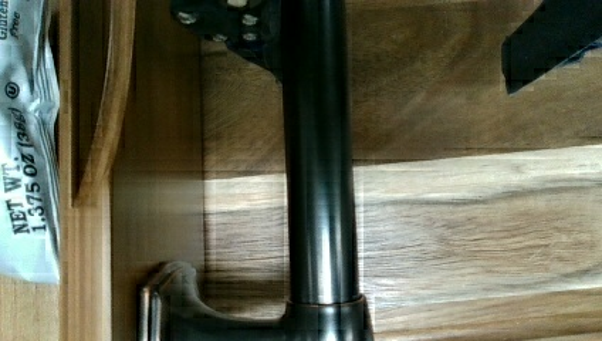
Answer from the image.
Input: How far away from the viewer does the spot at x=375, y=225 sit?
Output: 0.199 meters.
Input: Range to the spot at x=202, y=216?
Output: 0.195 meters.
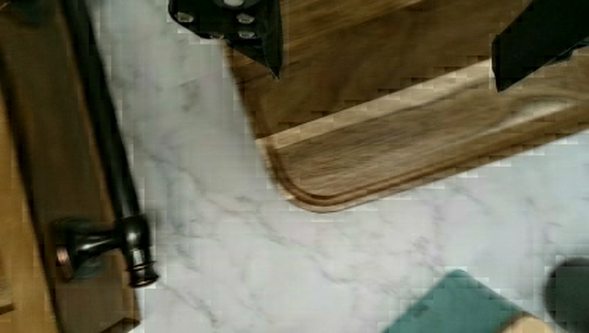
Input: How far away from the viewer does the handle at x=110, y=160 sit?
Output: 0.347 meters.
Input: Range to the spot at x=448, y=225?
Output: 0.409 meters.
